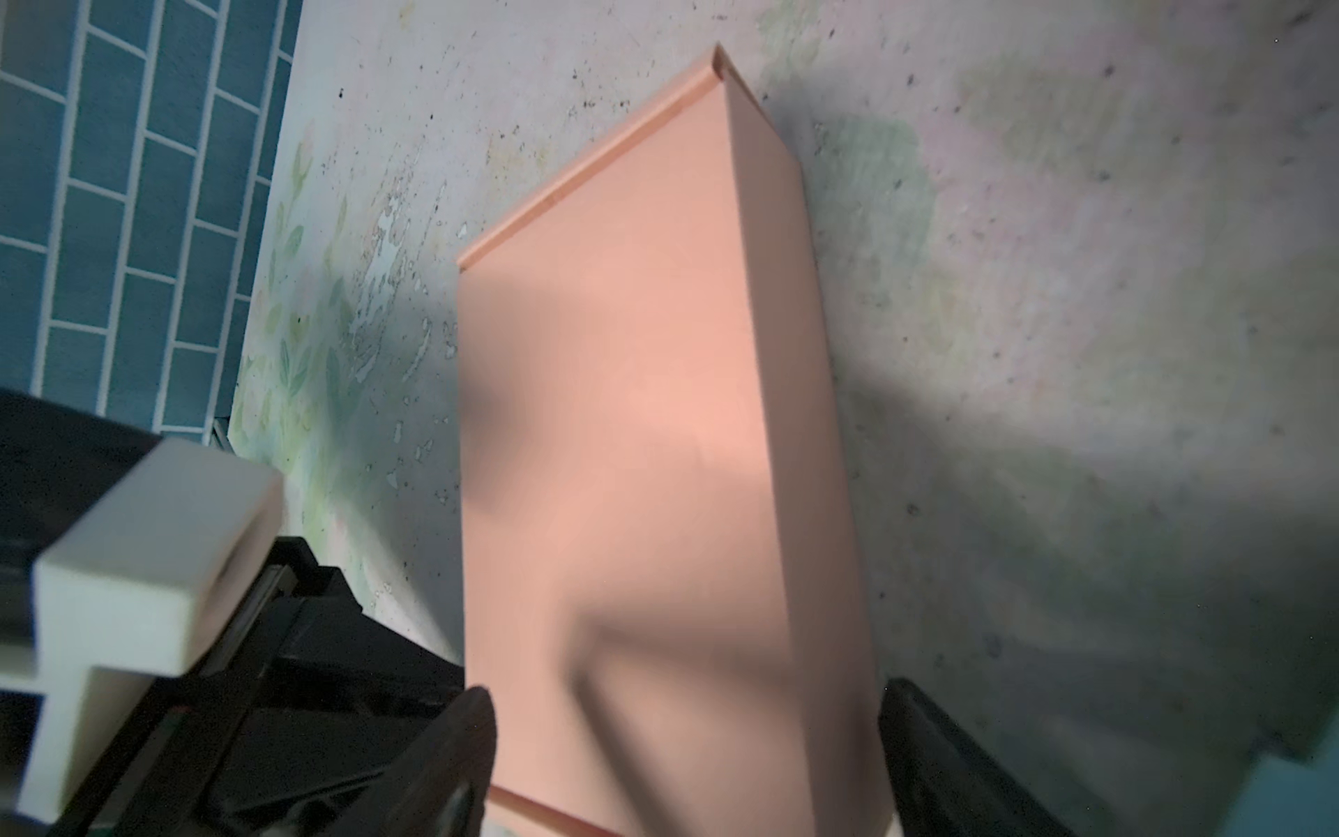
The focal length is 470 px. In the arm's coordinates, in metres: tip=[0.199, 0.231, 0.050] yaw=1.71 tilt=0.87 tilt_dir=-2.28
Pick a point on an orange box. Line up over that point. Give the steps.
Orange box: pixel (671, 649)
Spot straight below the gripper: (675, 708)
Offset right in the image ~ 0.000 m
Offset up in the image ~ 0.010 m
Image right, in the arm's axes = (cos(yaw), sin(yaw)) = (cos(1.71), sin(1.71)) = (-0.139, 0.990)
Image up, in the arm's axes = (-sin(yaw), cos(yaw)) = (-0.990, -0.139)
Move = offset right * image right + offset up * image up = 0.000 * (-0.139, 0.990) + 0.010 * (-0.990, -0.139) = (-0.010, -0.001) m
Target = tip + move = (0.199, 0.231) + (-0.010, -0.001) = (0.189, 0.230) m
Distance to move = sqrt((-0.010)**2 + (-0.001)**2) = 0.010 m
Lined up to begin with (within 0.02 m)? 0.010 < 0.02, so yes
